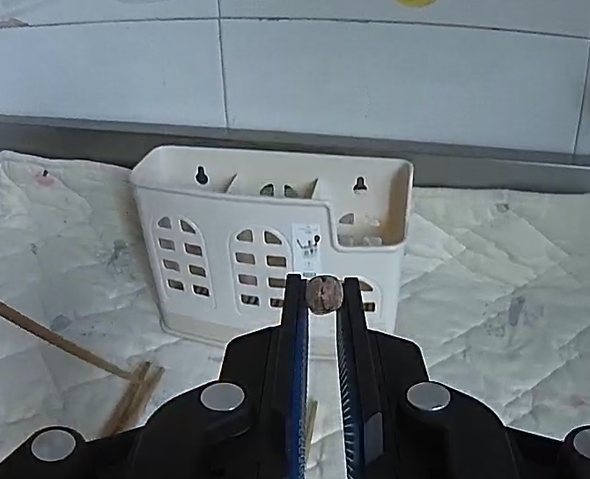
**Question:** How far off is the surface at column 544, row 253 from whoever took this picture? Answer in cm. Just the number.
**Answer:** 46.1

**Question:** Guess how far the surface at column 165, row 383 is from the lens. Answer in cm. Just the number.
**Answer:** 39.6

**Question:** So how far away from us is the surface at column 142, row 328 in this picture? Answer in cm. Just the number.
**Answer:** 44.7

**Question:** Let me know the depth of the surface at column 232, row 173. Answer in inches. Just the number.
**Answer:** 16.3

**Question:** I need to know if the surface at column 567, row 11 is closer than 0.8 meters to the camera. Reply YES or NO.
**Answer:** YES

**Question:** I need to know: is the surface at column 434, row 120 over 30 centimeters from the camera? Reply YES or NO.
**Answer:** YES

